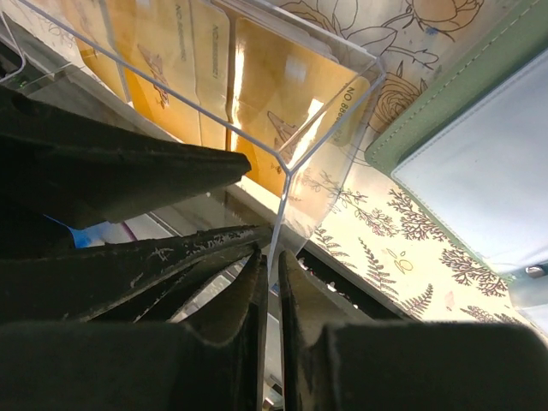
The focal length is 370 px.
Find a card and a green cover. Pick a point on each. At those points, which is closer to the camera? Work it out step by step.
Card: at (288, 80), depth ~ 14.2 cm
Green cover: at (540, 20), depth ~ 9.5 cm
Depths: 9.5 < 14.2
Answer: green cover
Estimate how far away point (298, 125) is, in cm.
15.3
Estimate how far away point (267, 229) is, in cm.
14.2
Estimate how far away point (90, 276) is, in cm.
9.3
